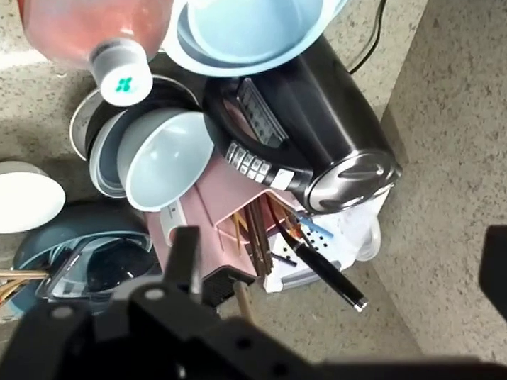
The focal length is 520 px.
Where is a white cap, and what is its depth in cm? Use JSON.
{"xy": [120, 69], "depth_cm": 28.3}
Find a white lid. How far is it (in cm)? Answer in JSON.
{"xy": [13, 201], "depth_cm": 69.5}
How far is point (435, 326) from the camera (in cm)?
100.1
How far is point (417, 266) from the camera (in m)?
1.005
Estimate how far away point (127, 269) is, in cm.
78.5
